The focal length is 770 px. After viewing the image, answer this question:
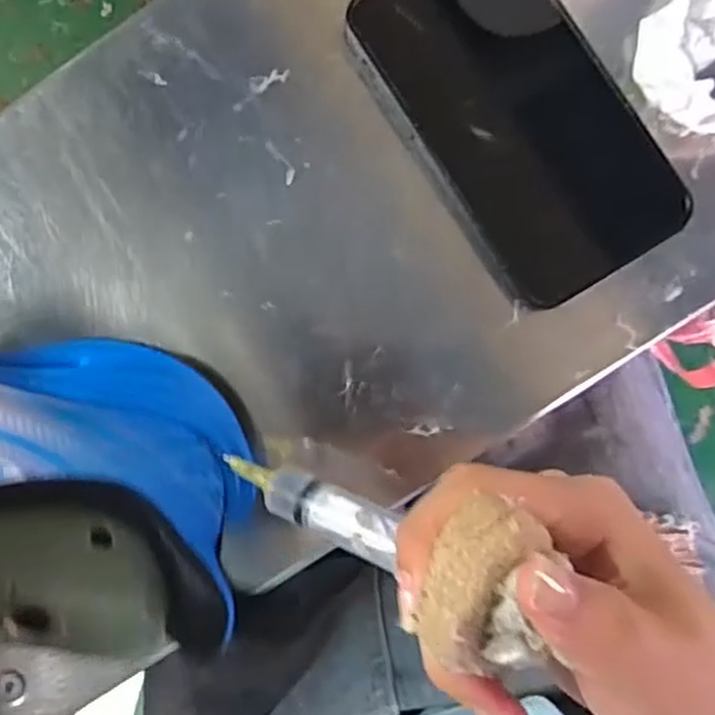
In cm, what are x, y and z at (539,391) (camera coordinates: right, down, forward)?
(7.0, 1.5, 33.2)

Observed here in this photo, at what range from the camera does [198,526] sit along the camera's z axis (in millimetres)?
237

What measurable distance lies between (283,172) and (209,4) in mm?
80

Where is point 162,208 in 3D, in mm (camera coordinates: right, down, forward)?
(-87, -63, 323)

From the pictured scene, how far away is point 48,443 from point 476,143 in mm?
217

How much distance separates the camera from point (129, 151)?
1.062 ft

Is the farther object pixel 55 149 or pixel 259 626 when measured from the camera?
pixel 259 626

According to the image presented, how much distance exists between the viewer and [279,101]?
0.33m

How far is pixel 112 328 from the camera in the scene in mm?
321

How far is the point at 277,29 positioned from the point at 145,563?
0.751 feet

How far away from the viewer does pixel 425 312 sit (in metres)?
0.33

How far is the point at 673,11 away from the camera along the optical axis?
0.33m

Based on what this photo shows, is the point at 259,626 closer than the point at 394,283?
No

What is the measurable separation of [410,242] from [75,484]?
17.4cm

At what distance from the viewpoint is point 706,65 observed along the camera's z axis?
32.7 centimetres

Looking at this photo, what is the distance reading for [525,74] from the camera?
328 mm

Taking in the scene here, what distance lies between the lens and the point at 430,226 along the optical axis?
12.95 inches

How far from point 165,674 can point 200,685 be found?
1.04 inches

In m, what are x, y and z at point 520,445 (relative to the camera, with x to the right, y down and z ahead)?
(0.092, 0.055, 0.489)

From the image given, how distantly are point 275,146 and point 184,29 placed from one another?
64mm
